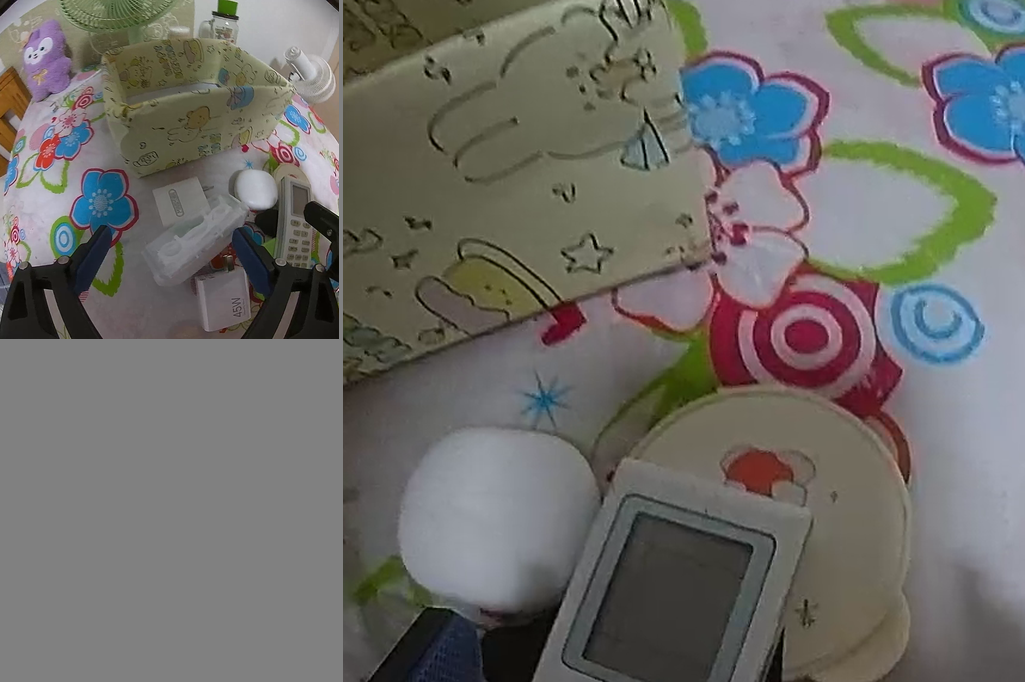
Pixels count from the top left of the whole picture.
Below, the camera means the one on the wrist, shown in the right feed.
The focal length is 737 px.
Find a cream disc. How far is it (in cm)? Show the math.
Position in the image: (832, 504)
Opposite edges: (712, 394), (906, 647)
Apparent span = √((906 − 712)² + (647 − 394)²) = 319 px
Physical span ≈ 7.9 cm
Distance from the camera = focal length × physical span ÷ apparent span = 737 × 7.9 ÷ 319 = 18.3 cm
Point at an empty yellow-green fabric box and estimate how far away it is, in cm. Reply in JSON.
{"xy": [354, 194], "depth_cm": 14.3}
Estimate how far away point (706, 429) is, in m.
0.184
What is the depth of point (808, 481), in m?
0.177
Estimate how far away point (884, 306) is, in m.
0.205
